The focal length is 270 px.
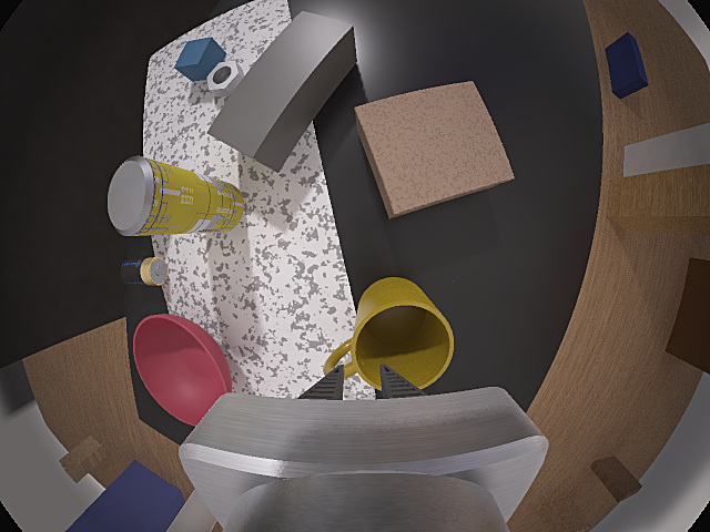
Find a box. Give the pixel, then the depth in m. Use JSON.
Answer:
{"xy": [432, 146], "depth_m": 0.180}

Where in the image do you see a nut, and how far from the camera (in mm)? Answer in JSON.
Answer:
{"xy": [222, 74], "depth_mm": 225}

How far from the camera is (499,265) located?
24.3 cm

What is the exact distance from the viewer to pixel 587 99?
205 mm

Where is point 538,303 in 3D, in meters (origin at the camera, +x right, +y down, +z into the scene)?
(0.205, 0.041, 0.245)

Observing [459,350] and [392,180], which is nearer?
[392,180]

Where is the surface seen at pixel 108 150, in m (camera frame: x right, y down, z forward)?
(-0.601, -0.282, 0.400)

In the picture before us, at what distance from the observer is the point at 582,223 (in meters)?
0.229

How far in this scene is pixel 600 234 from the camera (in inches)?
34.53

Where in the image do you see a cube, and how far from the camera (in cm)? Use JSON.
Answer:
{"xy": [200, 58], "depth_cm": 19.2}

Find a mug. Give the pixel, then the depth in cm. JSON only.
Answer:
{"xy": [396, 336], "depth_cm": 25.3}

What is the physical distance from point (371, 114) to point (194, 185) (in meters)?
0.143

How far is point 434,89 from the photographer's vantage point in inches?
6.83

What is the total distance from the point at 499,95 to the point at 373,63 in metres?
0.143

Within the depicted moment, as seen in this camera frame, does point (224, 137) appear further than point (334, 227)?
No

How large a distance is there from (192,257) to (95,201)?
0.500 meters

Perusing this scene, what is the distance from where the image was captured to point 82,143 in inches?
12.45

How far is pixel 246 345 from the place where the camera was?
0.269 m

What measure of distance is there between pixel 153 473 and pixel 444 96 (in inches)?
112.69

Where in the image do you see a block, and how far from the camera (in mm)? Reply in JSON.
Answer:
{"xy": [286, 89], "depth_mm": 175}

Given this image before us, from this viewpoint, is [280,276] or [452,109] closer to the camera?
[452,109]

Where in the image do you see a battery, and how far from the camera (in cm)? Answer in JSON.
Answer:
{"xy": [144, 272], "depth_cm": 23.3}

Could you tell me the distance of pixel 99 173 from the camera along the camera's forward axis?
39.8 centimetres
